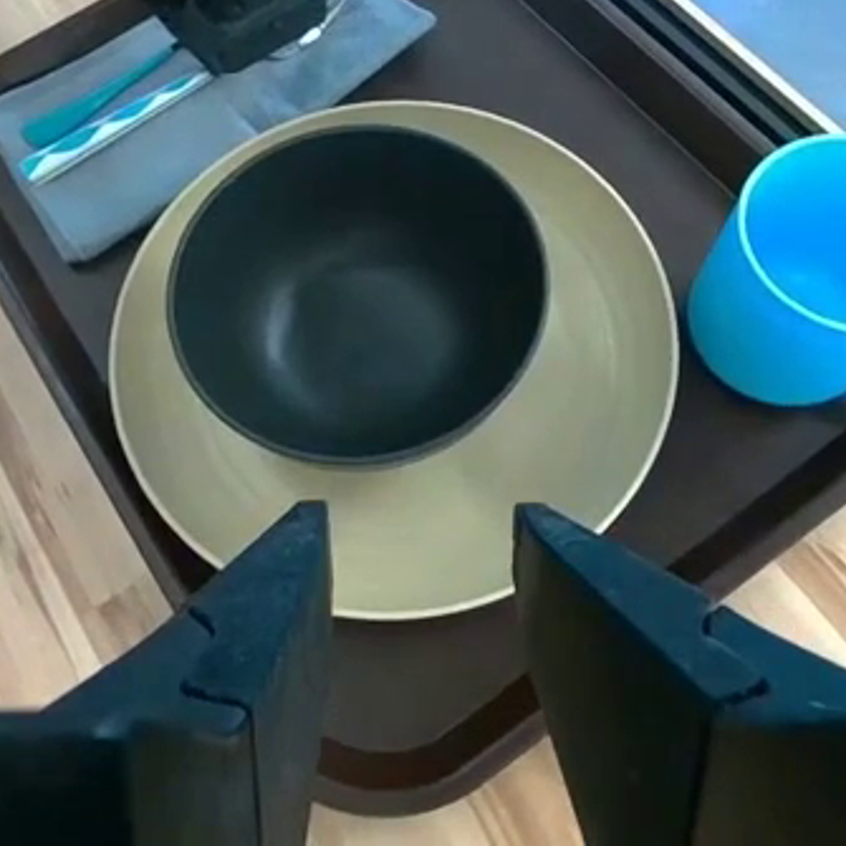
With respect to the blue-and-white handle at (69, 152), the tray at (539, 54) is positioned to the right in the frame.
If the robot picked up the bowl at (359, 268), it would carry it to the grey napkin at (119, 188) by moving it to the left in the frame.
In this shot, the vertical image direction of the tray at (539, 54) with respect to the bowl at (359, 268) is up.
Vertical direction in the photo, the tray at (539, 54) to the grey napkin at (119, 188): down.
